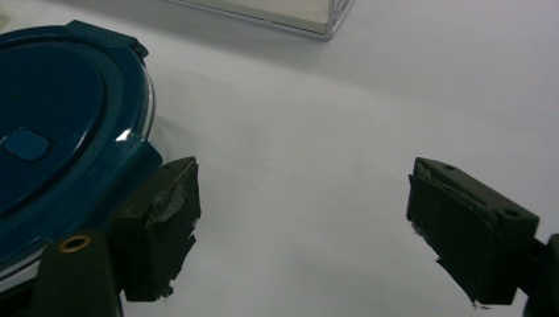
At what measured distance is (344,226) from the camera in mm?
168

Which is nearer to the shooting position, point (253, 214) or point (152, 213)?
point (152, 213)

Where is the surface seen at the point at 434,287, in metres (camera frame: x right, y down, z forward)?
(0.081, 0.067, 0.149)

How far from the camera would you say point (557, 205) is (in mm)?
162

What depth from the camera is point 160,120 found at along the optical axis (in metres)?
0.218

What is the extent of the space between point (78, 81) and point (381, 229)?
180mm

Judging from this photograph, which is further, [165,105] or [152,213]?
[165,105]

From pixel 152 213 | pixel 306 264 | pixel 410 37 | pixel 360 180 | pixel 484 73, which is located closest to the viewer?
pixel 152 213

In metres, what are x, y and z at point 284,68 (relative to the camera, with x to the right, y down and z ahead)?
(0.004, -0.074, 0.236)

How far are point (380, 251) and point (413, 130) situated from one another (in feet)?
0.289

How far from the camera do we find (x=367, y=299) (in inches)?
5.83

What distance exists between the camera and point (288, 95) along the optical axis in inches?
8.70

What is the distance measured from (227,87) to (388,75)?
0.127m

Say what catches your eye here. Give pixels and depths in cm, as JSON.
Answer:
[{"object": "dark blue clip lid", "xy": [59, 132], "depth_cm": 12.7}]

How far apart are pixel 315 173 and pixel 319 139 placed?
0.027 meters

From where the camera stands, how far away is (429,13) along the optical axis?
0.837 feet

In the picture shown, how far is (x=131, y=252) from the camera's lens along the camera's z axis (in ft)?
0.211

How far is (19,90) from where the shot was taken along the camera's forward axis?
0.466ft
